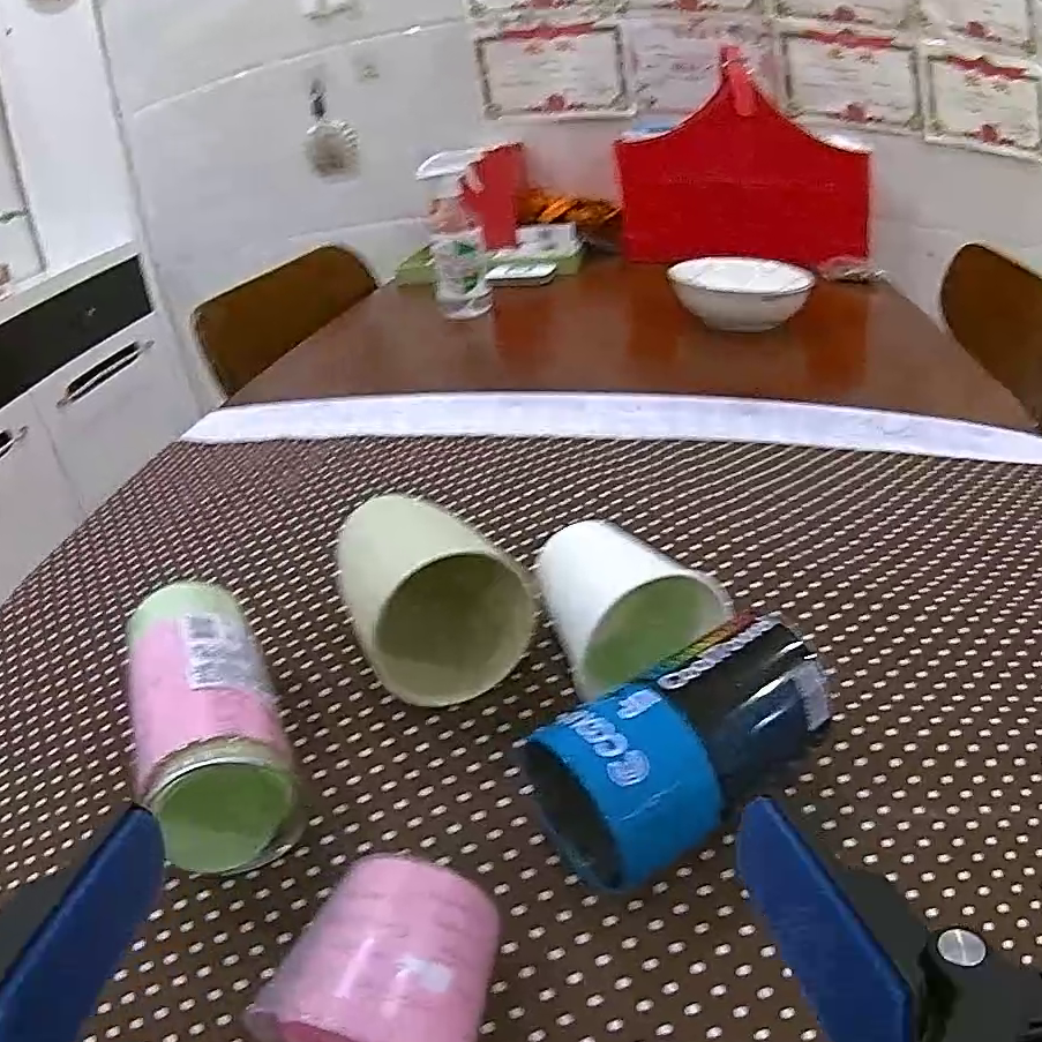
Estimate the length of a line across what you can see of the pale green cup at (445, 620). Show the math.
Real size ≈ 11.6 cm
Edges: (337, 537), (511, 672)
Apparent size = √((511 - 337)² + (672 - 537)²) = 220 px
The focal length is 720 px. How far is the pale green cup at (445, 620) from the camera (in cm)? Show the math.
Depth = focal length · real size / apparent size = 720 · 11.6 / 220 = 38.0 cm
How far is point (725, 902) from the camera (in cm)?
24.3
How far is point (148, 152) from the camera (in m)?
1.287
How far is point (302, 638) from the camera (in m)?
0.405
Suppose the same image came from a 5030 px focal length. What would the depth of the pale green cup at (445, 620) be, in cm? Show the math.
Depth = focal length · real size / apparent size = 5030 · 11.6 / 220 = 265.2 cm
